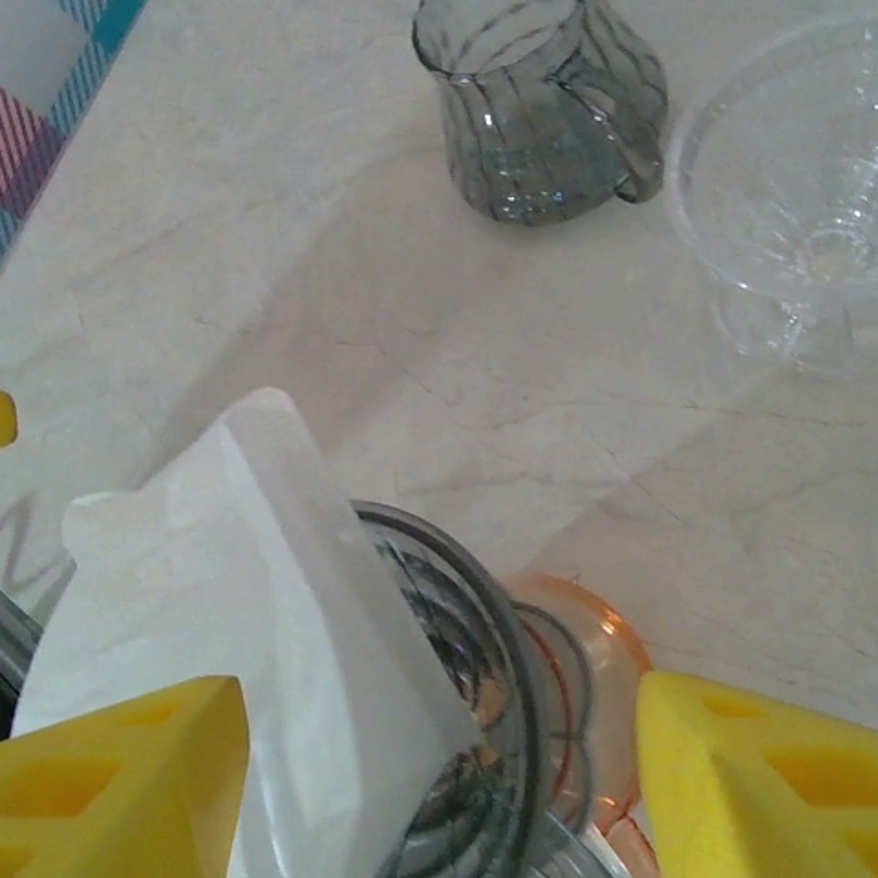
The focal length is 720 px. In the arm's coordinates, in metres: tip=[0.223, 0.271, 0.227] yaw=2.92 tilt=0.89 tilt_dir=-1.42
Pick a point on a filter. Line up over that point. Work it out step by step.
Filter: pixel (214, 602)
Going straight down, the gripper lands at: (662, 708)
Gap right in the image ≈ -0.062 m
Gap up in the image ≈ 0.021 m
Image right, in the arm's axes = (cos(yaw), sin(yaw)) = (cos(2.92), sin(2.92)) = (-0.976, 0.220)
Image up, in the arm's axes = (-sin(yaw), cos(yaw)) = (-0.220, -0.976)
Move = gap right · image right + gap up · image up = -0.062 · (-0.976, 0.220) + 0.021 · (-0.220, -0.976) = (0.056, -0.034) m
Target = tip + move = (0.223, 0.271) + (0.056, -0.034) = (0.279, 0.237) m
Distance to move = √(0.056² + (-0.034)²) = 0.066 m
Lined up already (within 0.02 m)? 0.066 ≥ 0.02, so no
